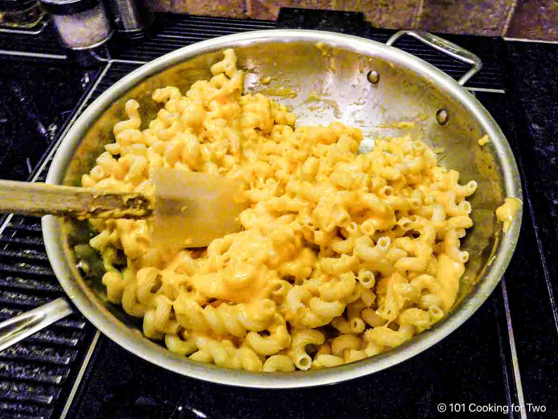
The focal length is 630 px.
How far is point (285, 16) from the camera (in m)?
0.55
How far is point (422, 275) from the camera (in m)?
0.39
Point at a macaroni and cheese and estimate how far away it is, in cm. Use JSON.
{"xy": [294, 234], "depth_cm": 40.6}
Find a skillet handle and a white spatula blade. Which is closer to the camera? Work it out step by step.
Skillet handle: at (443, 48), depth ≈ 49.6 cm
White spatula blade: at (194, 207), depth ≈ 40.7 cm
Comparison: 40.7 < 49.6
Answer: white spatula blade
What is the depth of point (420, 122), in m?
0.48
